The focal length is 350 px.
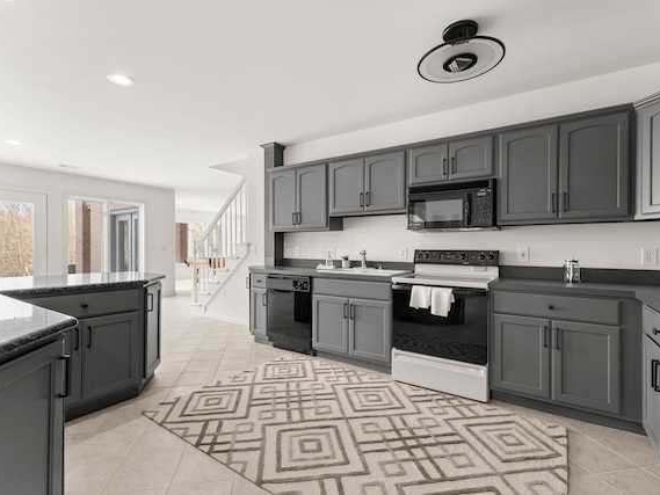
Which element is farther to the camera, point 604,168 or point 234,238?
point 234,238

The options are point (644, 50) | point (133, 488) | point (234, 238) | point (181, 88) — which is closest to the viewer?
point (133, 488)

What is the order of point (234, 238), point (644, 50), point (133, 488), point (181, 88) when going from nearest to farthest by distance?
point (133, 488), point (644, 50), point (181, 88), point (234, 238)

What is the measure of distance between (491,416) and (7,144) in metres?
6.39

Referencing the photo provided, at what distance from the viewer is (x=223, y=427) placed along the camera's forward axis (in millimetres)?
2253

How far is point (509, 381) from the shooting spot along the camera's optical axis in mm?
2567

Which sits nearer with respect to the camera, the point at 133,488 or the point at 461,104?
the point at 133,488

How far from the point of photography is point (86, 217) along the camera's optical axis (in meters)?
7.00

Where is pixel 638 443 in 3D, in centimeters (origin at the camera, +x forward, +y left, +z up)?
(211, -188, -119)

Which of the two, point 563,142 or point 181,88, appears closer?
point 563,142

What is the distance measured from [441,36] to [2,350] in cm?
270

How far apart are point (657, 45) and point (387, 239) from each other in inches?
98.7

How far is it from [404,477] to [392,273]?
6.23 ft

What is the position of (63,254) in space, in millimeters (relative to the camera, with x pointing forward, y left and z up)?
(6250, 4813, -125)

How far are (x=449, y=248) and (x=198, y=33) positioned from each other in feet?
8.93

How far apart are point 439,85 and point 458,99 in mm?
382

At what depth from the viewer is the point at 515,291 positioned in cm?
254

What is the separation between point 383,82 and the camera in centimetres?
294

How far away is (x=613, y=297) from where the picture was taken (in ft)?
7.28

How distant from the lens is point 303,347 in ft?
12.4

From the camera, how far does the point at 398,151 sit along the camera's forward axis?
11.1 ft

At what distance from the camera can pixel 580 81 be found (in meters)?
2.87

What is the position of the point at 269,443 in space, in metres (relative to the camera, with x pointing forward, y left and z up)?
(2.08, 0.36, -1.17)
